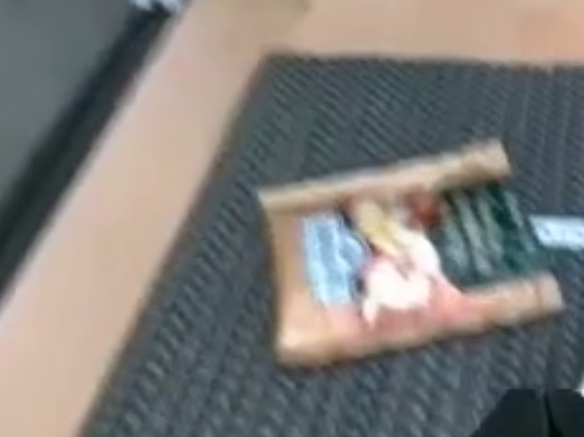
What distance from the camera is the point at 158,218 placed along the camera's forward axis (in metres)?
0.27

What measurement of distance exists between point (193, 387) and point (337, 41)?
6.27 inches

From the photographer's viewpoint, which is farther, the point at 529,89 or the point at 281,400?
the point at 529,89

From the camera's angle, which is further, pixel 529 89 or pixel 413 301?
pixel 529 89

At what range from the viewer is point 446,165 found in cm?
25.4

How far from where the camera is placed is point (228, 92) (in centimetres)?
31.2

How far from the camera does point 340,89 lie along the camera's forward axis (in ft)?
0.98

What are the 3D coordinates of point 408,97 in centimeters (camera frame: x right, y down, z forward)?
(4.2, -4.3, 29.0)

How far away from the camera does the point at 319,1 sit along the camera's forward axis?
0.35m

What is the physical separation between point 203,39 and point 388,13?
0.07m

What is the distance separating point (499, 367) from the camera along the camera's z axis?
0.20 metres

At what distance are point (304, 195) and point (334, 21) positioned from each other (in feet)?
0.35

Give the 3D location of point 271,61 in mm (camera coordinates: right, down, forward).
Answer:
(-6, -58, 318)

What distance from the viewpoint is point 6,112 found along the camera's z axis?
32.0 cm

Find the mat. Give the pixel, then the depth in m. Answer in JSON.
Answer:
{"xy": [413, 430], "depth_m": 0.196}

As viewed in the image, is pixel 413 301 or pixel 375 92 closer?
pixel 413 301

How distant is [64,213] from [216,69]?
83mm

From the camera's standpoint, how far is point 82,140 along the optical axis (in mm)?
302
